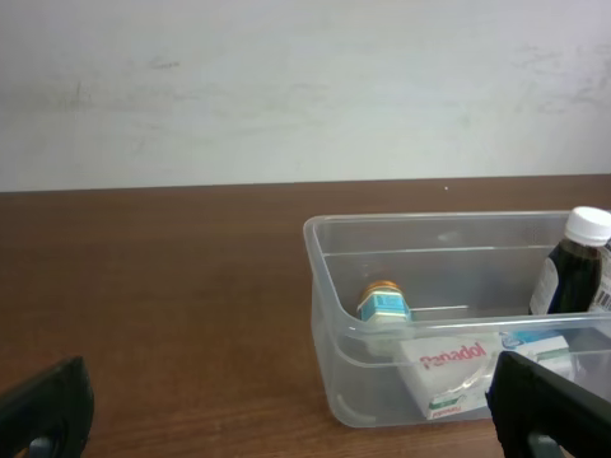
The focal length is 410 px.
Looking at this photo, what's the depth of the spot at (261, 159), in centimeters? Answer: 62.2
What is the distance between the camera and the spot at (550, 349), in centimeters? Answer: 24.8
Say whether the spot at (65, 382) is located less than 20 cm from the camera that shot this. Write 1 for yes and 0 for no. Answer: 1
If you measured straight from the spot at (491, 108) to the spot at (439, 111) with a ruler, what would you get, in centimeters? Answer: 9.1
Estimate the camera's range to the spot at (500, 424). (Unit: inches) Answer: 3.6
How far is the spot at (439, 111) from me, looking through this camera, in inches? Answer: 25.5
